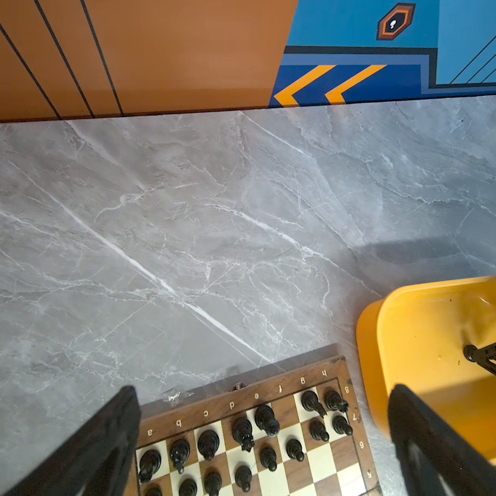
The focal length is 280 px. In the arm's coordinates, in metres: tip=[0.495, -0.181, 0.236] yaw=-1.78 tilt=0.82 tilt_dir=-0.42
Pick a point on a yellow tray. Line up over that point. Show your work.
Yellow tray: pixel (417, 327)
Going straight down, the gripper lands at: (218, 364)
Gap right in the picture ≈ 0.247 m
Gap up in the picture ≈ 0.034 m
Picture right, in the arm's axes = (cos(yaw), sin(yaw)) = (cos(-1.78), sin(-1.78)) = (-0.208, -0.978)
Picture up, in the arm's axes = (-sin(yaw), cos(yaw)) = (0.978, -0.208)
Move = gap right × picture right + gap up × picture up = 0.247 × (-0.208, -0.978) + 0.034 × (0.978, -0.208) = (-0.018, -0.249) m
Target = tip + move = (0.495, -0.181) + (-0.018, -0.249) = (0.477, -0.430) m
Distance to move = √((-0.018)² + (-0.249)²) = 0.250 m
Lined up to begin with (within 0.02 m)? 0.250 ≥ 0.02, so no
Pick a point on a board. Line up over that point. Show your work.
Board: pixel (334, 470)
Going straight down, the gripper lands at: (218, 364)
Gap right in the picture ≈ 0.118 m
Gap up in the picture ≈ -0.095 m
Picture right, in the arm's axes = (cos(yaw), sin(yaw)) = (cos(-1.78), sin(-1.78)) = (-0.208, -0.978)
Picture up, in the arm's axes = (-sin(yaw), cos(yaw)) = (0.978, -0.208)
Move = gap right × picture right + gap up × picture up = 0.118 × (-0.208, -0.978) + (-0.095) × (0.978, -0.208) = (-0.117, -0.096) m
Target = tip + move = (0.495, -0.181) + (-0.117, -0.096) = (0.378, -0.277) m
Distance to move = √((-0.117)² + (-0.096)²) = 0.151 m
Lined up to begin with (within 0.02 m)? 0.151 ≥ 0.02, so no
